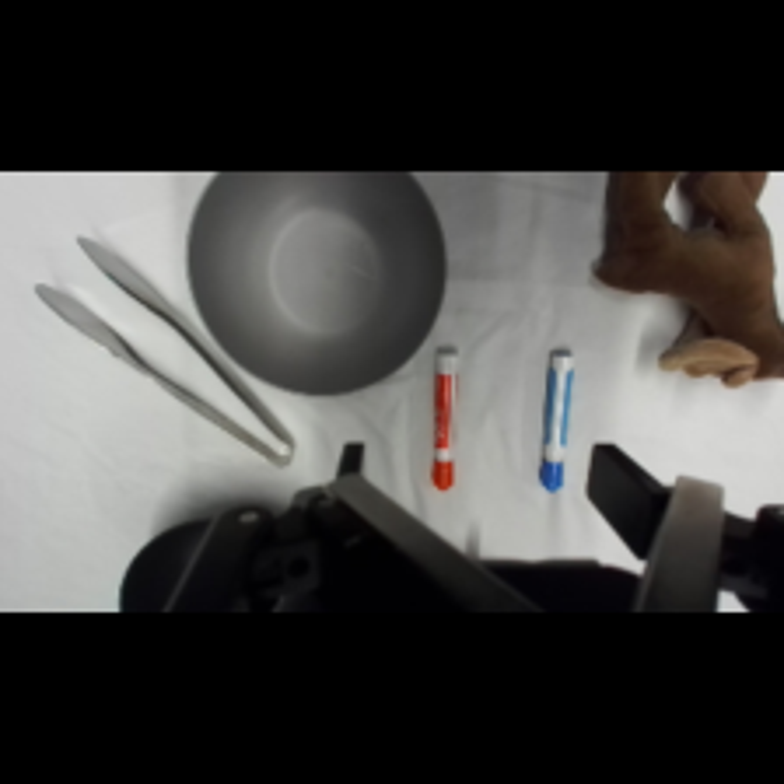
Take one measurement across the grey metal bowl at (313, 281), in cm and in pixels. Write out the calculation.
Actual span: about 18.3 cm
Edge pixels: (194, 283), (442, 283)
Span in the image = 442 - 194 = 248 px
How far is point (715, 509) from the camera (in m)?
0.10
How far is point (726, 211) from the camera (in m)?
0.33
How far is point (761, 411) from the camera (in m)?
0.39
